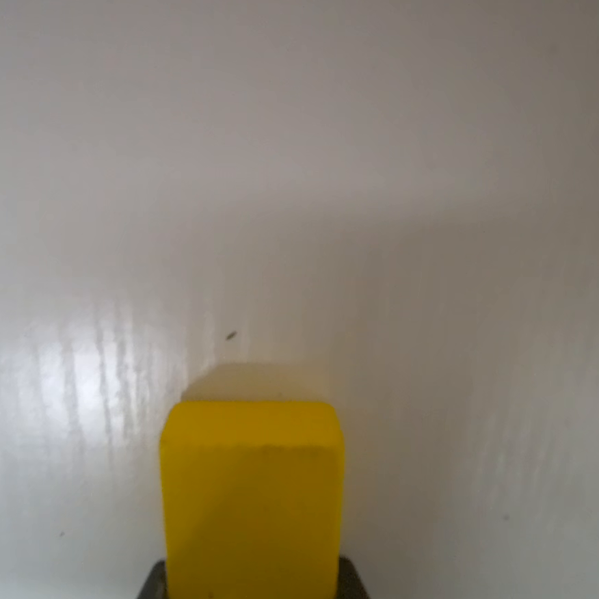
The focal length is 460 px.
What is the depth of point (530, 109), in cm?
7.6
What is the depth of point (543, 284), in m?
0.084
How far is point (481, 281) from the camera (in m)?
0.084
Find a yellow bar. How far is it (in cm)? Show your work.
Position in the image: (251, 461)
Endpoints: (167, 574), (336, 574)
Size in the image = 336 − 167 = 169 px
Actual size ≈ 2.9 cm
Depth = focal length × actual size ÷ size in the image = 460 × 2.9 ÷ 169 = 7.9 cm
